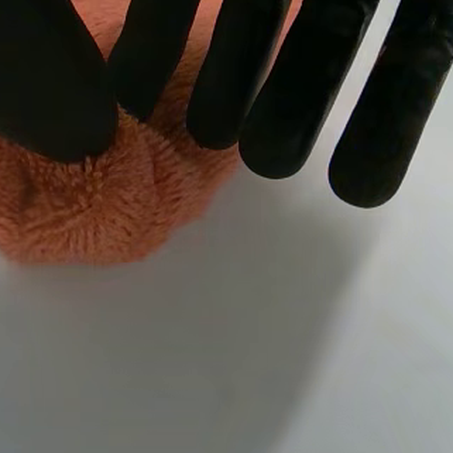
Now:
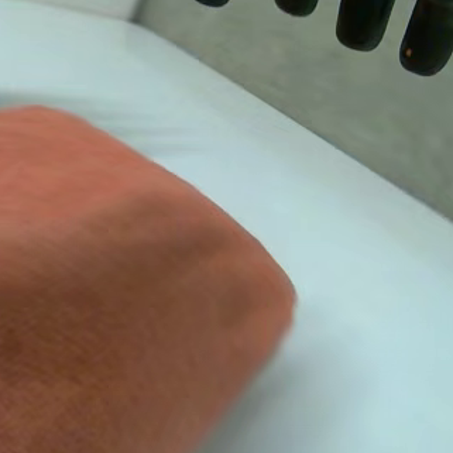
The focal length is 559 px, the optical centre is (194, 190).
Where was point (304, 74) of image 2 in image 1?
out of view
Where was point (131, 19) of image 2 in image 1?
out of view
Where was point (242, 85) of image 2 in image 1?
out of view
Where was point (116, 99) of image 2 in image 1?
out of view
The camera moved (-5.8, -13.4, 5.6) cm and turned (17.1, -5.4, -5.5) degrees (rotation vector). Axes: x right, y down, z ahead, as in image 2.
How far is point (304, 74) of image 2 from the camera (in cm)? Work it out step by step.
Match in image 1: out of view, so can't triangulate
Estimated depth: about 73.8 cm
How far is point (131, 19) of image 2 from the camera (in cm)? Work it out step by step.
Match in image 1: out of view, so can't triangulate
Estimated depth: about 91.4 cm
